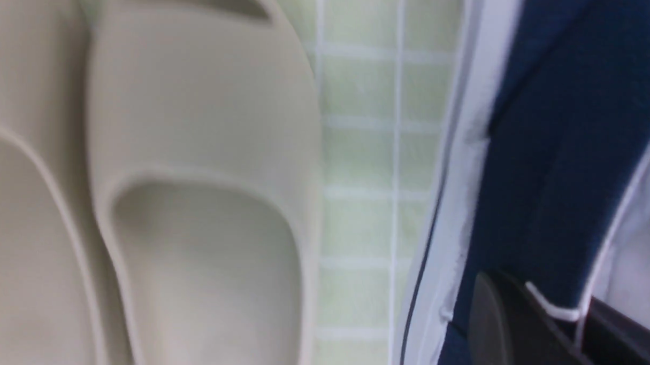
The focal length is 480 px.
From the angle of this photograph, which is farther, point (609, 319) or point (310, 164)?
point (310, 164)

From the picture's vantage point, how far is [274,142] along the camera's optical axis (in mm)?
211

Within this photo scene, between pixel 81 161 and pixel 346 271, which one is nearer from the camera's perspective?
pixel 81 161

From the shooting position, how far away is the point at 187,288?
247 mm

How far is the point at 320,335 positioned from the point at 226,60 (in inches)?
6.31

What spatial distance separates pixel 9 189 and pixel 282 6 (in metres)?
0.17

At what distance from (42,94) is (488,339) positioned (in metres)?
0.19

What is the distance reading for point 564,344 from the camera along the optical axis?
0.09 meters

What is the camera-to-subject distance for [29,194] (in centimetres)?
23.5

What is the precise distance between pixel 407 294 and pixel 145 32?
0.20 m

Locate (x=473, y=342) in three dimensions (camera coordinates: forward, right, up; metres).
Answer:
(0.115, 0.036, -0.038)

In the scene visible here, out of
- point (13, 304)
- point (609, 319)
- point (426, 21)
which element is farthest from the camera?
point (426, 21)

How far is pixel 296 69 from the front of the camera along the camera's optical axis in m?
0.23

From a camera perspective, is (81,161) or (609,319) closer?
(609,319)

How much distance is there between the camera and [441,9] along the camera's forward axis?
0.29 meters

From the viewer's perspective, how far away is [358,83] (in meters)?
0.28

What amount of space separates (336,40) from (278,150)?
0.10 metres

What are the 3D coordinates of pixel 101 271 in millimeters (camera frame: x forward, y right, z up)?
(226, -104, -41)

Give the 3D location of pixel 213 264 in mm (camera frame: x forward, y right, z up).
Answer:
(249, -58, -42)

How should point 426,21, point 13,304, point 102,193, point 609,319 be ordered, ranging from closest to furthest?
point 609,319, point 102,193, point 13,304, point 426,21

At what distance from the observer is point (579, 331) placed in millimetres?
92

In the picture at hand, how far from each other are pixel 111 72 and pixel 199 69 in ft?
0.13

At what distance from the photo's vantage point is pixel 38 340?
0.24 m
